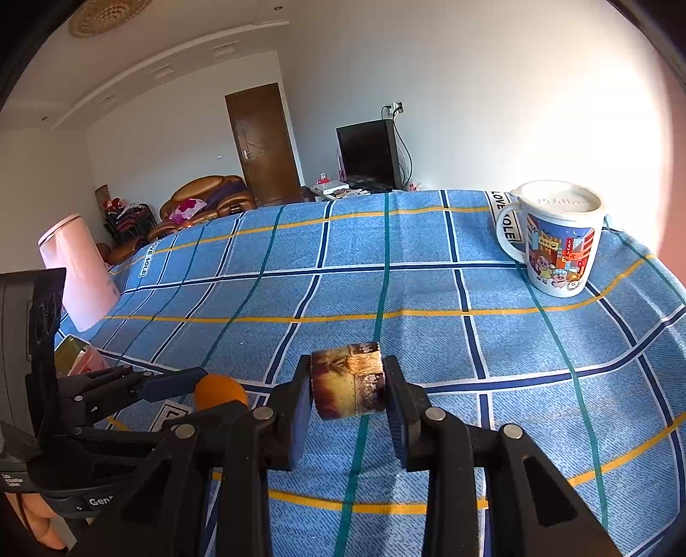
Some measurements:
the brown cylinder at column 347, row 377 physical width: 3.0 centimetres
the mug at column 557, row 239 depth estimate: 16.9 centimetres
